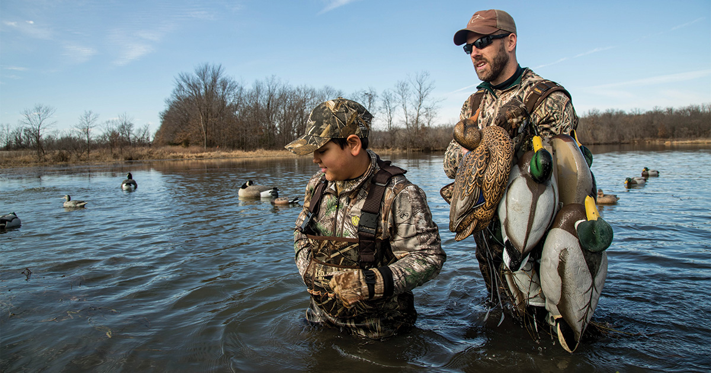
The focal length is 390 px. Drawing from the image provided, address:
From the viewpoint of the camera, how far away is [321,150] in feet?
8.90

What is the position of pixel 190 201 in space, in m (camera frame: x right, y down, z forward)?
(-5.54, 0.49, 13.25)

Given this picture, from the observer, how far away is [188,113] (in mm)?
68562

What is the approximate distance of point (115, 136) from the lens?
56.0 meters

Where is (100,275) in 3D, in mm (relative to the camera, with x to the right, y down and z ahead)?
(-3664, 1281, 5672)

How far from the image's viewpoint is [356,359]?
2.99 meters

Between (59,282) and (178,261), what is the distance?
153cm

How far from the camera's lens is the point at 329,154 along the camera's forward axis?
2711 mm

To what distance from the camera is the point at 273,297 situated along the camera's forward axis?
185 inches

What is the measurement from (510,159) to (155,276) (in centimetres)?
512

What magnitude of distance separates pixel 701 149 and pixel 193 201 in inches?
1849

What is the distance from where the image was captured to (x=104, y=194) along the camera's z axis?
15.5 metres

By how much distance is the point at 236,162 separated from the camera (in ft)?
126

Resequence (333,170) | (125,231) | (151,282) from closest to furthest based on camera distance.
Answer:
(333,170) < (151,282) < (125,231)

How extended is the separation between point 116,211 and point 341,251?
10.9m

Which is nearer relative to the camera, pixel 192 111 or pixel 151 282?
pixel 151 282

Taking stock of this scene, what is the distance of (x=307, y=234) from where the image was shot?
307cm

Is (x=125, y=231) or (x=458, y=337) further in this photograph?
(x=125, y=231)

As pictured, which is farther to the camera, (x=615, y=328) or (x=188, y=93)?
(x=188, y=93)

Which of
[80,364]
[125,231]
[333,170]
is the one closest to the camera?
[333,170]

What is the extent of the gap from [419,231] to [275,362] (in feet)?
5.30

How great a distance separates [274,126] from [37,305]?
217 ft

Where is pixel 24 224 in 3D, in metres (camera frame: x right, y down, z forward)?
(-8.20, 0.93, 9.79)
